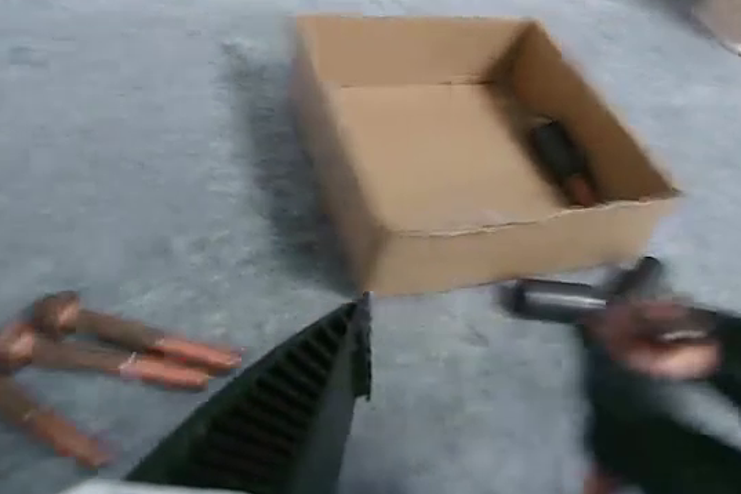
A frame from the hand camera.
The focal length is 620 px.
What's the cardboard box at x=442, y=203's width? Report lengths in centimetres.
13.7 centimetres

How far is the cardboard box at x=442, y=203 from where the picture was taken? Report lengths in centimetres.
That's 26.5 centimetres.

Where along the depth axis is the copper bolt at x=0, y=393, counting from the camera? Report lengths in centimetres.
The copper bolt at x=0, y=393 sits about 19.0 centimetres away.

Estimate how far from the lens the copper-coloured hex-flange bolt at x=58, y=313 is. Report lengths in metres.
0.203 metres or so.

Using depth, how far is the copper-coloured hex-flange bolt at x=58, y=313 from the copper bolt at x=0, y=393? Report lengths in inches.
It comes to 1.1 inches.

